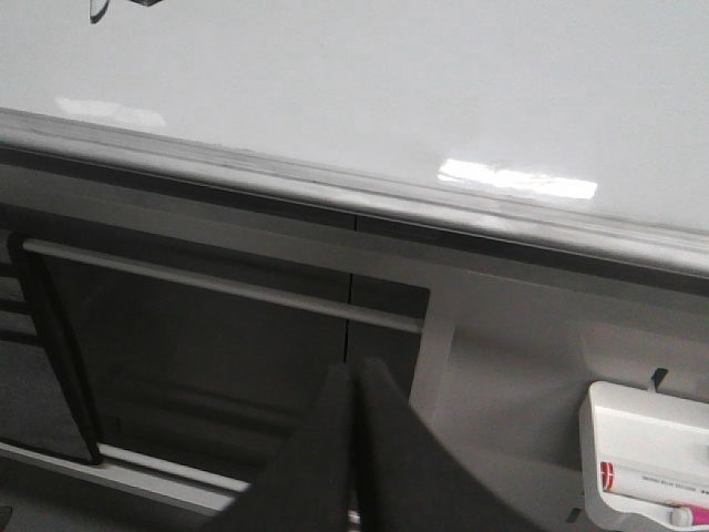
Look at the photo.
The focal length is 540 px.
**Question:** How far does the camera sit from the spot at pixel [573, 437]? Reply in plain English.
**Answer:** Estimated at 395 mm.

**Question:** depth from camera for the spot at pixel [569, 178]
Reply in plain English.
**Answer:** Looks like 262 mm.

**Question:** I want to know how far the spot at pixel [411, 190] is from the camera. Reply in plain English.
**Answer:** I'd estimate 274 mm.

**Question:** Which is closer to where the photo was taken from, the spot at pixel [164, 215] or the spot at pixel [429, 407]? Reply in plain English.
**Answer:** The spot at pixel [164, 215] is closer to the camera.

**Question:** The spot at pixel [569, 178] to the spot at pixel [337, 81], how far? Reply in plain English.
**Answer:** Roughly 125 mm.

**Question:** I'd like the distance from the camera to the spot at pixel [337, 81]. Reply in plain English.
**Answer:** Somewhere near 277 mm.

